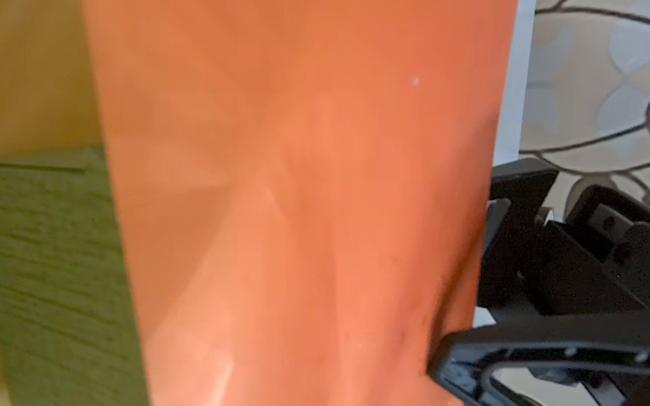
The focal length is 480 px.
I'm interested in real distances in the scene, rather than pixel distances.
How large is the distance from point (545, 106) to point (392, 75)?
2.012ft

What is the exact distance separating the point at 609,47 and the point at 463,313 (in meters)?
0.545

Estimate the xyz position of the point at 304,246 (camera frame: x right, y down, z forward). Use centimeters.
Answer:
(-0.3, 0.6, 7.1)

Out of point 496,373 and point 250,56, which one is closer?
point 250,56

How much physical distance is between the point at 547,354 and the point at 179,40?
129 millimetres

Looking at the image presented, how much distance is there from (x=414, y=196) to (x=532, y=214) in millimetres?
149

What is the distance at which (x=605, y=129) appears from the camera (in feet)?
2.037

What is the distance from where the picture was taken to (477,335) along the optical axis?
0.458 feet

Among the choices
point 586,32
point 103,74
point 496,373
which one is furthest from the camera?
point 586,32

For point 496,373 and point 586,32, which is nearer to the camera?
point 496,373

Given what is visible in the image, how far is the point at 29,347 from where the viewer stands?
9.1cm

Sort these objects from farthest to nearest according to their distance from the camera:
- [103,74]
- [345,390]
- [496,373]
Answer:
1. [496,373]
2. [345,390]
3. [103,74]

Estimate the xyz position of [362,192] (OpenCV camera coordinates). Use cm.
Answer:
(0.5, -0.1, 8.4)

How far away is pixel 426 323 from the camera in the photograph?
131 millimetres

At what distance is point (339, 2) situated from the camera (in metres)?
0.070

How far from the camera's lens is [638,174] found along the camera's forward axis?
0.615 meters

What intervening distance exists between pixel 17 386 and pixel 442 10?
11.5cm

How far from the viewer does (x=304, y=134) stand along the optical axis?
0.067m

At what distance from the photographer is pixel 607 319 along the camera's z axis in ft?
0.467

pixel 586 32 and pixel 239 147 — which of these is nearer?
pixel 239 147

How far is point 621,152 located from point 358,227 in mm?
620

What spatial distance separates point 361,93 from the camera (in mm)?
78

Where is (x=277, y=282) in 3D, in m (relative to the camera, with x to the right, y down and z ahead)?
(-0.007, 0.011, 0.067)
